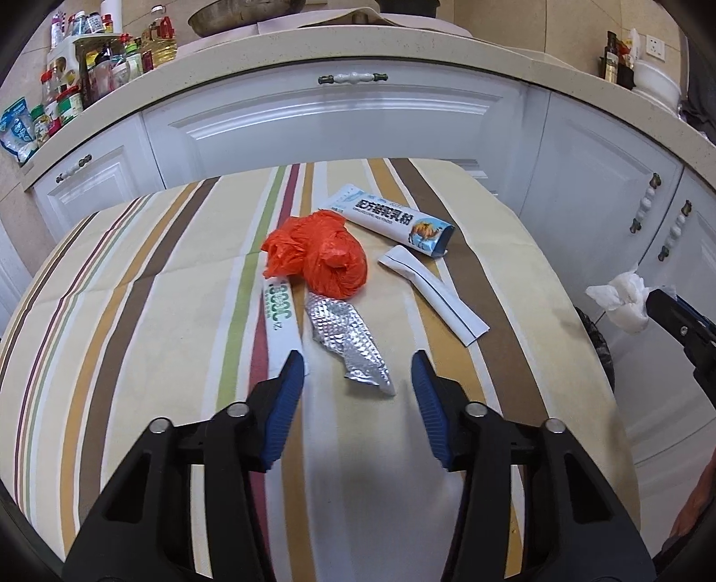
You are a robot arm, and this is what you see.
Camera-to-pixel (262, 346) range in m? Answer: 0.163 m
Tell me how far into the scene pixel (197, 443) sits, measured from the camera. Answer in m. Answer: 0.063 m
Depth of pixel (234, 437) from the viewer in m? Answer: 0.064 m
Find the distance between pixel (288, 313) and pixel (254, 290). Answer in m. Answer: 0.043 m
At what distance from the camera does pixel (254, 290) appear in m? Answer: 0.195 m
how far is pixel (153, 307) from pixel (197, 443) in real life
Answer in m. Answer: 0.178 m
